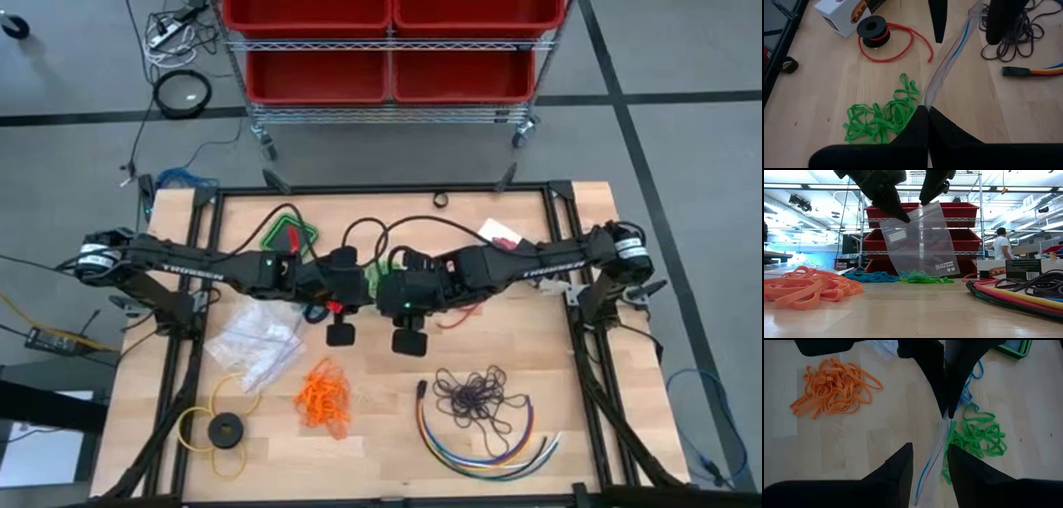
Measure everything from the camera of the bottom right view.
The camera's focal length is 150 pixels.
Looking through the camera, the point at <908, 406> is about 30.8 centimeters away.
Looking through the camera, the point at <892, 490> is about 5.2 centimeters away.
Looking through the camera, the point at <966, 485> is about 7.0 centimeters away.
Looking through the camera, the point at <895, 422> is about 30.0 centimeters away.
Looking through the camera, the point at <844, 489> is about 3.5 centimeters away.
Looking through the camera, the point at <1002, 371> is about 33.8 centimeters away.
